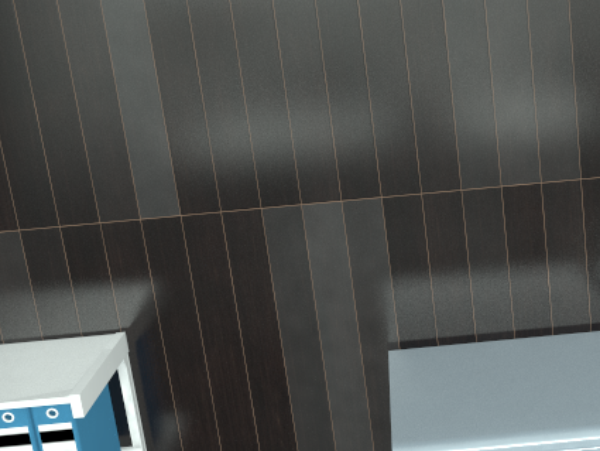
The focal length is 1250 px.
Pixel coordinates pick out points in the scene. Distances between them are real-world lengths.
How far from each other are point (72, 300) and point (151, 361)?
0.19 m

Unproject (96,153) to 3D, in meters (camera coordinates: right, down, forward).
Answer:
(-0.38, -0.13, 2.42)

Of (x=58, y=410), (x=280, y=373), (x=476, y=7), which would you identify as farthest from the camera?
(x=280, y=373)

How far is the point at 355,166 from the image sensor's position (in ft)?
7.85

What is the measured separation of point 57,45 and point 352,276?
688 millimetres

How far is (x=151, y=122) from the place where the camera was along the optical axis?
2.40 meters

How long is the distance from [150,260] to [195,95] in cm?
33

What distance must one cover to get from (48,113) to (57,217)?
0.64 feet

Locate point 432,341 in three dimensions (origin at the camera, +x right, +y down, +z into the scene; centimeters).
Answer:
(26, 23, 246)

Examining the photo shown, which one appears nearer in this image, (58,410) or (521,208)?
(58,410)

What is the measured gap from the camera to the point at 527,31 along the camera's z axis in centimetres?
232

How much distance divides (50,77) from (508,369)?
1.00 m

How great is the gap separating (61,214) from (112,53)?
12.6 inches

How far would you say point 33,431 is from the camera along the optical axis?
7.22 ft

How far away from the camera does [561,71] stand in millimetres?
2334

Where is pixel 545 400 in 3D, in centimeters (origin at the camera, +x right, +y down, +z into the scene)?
(41, 29, 204)

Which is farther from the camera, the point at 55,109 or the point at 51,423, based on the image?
the point at 55,109

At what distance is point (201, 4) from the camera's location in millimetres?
2353

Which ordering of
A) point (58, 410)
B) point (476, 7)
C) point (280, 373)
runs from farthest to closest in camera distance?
1. point (280, 373)
2. point (476, 7)
3. point (58, 410)

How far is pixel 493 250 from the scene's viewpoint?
241 cm

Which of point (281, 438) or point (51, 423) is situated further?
point (281, 438)

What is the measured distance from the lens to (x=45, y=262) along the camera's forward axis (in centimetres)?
247

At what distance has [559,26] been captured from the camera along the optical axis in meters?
2.32
